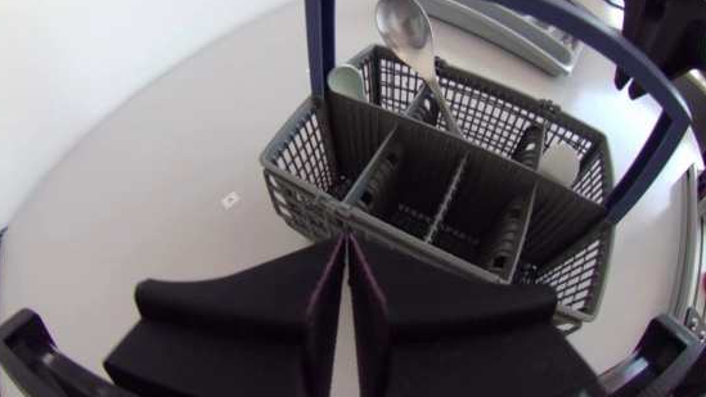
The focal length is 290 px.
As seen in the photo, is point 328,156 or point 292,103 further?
point 292,103

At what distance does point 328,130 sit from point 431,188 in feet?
0.32

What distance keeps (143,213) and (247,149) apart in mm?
160

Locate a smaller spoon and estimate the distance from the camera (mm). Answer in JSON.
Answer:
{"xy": [346, 80], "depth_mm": 208}

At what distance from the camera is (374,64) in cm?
24.4

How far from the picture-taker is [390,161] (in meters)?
0.21

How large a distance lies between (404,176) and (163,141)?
13.48 inches

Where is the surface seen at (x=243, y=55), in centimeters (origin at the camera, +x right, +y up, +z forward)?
(-19.5, 25.0, 44.7)

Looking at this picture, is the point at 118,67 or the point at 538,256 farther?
the point at 118,67

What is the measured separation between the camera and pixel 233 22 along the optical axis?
50.4cm

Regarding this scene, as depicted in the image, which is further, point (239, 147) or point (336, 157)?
point (239, 147)

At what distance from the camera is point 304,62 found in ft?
1.36

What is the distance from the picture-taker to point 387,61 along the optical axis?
24.0 centimetres

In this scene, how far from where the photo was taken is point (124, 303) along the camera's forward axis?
0.23m

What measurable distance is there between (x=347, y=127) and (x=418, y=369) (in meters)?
0.21

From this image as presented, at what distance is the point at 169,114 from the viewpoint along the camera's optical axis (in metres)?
0.38

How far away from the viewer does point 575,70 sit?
0.38 metres

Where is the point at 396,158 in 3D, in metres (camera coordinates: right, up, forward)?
(0.032, 0.029, 0.211)
